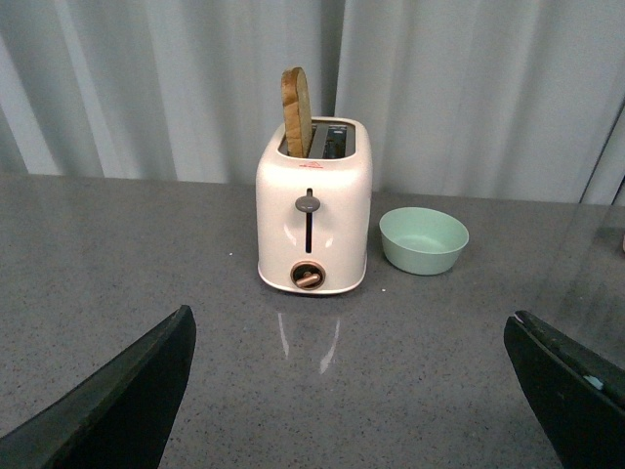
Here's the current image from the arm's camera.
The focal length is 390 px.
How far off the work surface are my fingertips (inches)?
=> 9.2 inches
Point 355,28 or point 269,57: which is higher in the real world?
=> point 355,28
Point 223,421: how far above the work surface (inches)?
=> 0.0 inches
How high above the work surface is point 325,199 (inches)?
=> 5.5 inches
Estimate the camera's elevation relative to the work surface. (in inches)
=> 12.0 inches
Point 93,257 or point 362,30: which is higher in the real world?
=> point 362,30
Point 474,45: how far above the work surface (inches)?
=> 10.2 inches
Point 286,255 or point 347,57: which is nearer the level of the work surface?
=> point 286,255
